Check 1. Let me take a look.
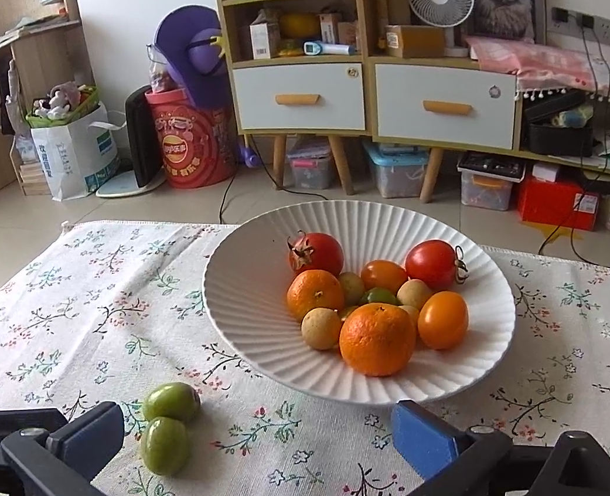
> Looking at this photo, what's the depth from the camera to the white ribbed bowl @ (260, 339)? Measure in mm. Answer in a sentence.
The depth is 249 mm.
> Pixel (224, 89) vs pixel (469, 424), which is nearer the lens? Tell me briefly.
Pixel (469, 424), I think.
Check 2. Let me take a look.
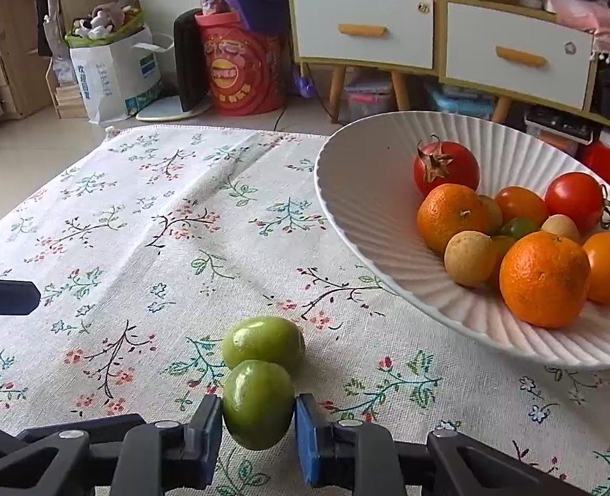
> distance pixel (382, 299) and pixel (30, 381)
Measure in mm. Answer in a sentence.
My estimate is 186 mm.
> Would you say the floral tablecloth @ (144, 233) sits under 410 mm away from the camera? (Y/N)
Y
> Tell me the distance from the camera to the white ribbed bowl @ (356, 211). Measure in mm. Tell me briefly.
Roughly 205 mm from the viewpoint.
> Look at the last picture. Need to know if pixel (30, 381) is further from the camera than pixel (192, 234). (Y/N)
N
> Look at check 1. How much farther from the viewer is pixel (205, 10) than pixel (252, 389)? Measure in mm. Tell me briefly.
945 mm behind.
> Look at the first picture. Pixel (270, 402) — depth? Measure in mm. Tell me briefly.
Close to 247 mm.
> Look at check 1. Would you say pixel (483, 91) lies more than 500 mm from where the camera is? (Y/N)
Y
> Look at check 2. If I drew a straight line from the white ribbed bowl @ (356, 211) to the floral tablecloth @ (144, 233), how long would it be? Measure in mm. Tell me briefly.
About 147 mm, straight-line.
